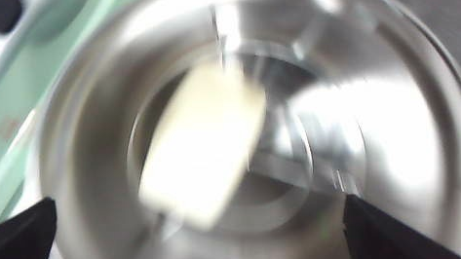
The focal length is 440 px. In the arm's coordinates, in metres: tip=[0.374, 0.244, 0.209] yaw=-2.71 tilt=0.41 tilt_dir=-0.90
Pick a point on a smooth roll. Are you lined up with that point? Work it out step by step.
Smooth roll: at (202, 141)
Going straight down, the gripper lands at: (214, 184)
Error right in the image ≈ -0.005 m
Error up in the image ≈ 0.017 m
Image right, in the arm's axes = (cos(yaw), sin(yaw)) = (cos(-2.71), sin(-2.71)) = (-0.908, -0.418)
Image up, in the arm's axes = (-sin(yaw), cos(yaw)) = (0.418, -0.908)
Move = error right * image right + error up * image up = -0.005 * (-0.908, -0.418) + 0.017 * (0.418, -0.908) = (0.012, -0.013) m
Target = tip + move = (0.374, 0.244) + (0.012, -0.013) = (0.386, 0.231) m
Distance to move = sqrt(0.012^2 + (-0.013)^2) = 0.018 m
Lined up (within 0.02 m)? 0.018 < 0.02, so yes
